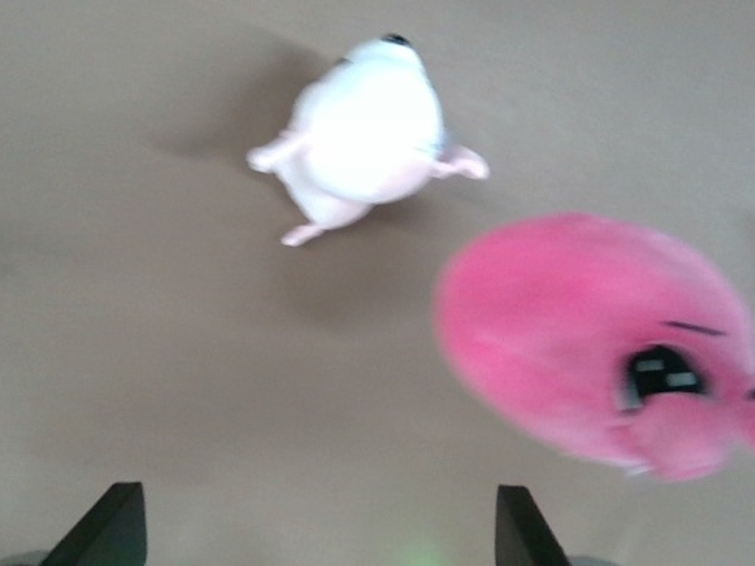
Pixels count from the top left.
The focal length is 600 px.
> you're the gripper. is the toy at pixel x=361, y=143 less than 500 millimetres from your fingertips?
yes
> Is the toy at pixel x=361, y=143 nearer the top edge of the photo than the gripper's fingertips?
yes
